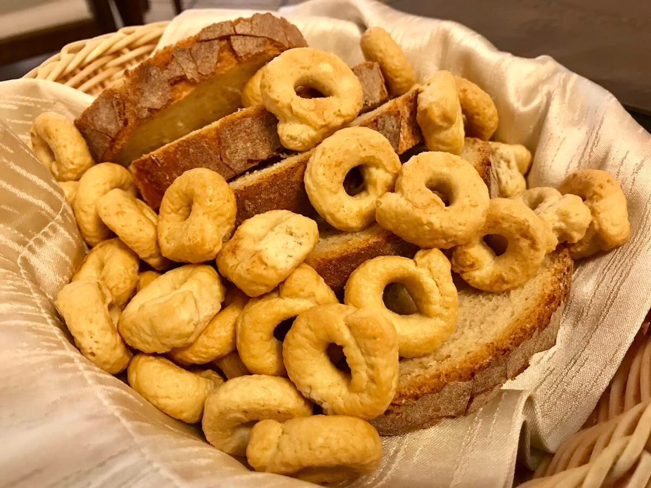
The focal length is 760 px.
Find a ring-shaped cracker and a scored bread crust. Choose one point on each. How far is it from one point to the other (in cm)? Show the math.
Ring-shaped cracker: at (422, 292), depth ≈ 25.9 cm
Scored bread crust: at (182, 82), depth ≈ 29.6 cm
Gap in the image plane ≈ 11.9 cm
Depth gap = 29.6 - 25.9 = 3.7 cm
Distance = √(gap in the image plane² + depth gap²) = √(11.9² + 3.7²) = 12.5 cm
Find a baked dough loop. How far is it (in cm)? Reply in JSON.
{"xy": [358, 351], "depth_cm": 23.6}
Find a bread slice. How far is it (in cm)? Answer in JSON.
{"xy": [230, 142], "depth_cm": 28.6}
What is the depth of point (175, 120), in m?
0.310
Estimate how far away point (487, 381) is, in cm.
26.6
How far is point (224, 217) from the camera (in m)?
0.265
